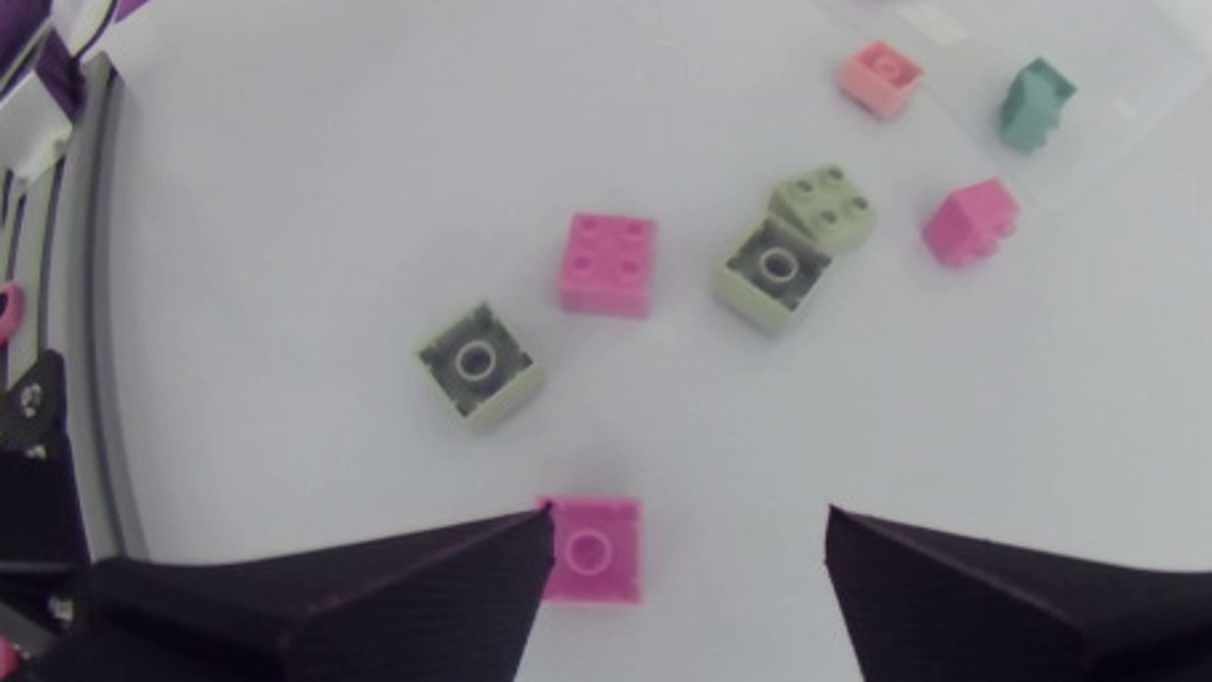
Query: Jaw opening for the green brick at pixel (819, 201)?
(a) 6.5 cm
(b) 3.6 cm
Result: b
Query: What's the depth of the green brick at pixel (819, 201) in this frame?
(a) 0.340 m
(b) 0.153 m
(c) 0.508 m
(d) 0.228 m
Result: d
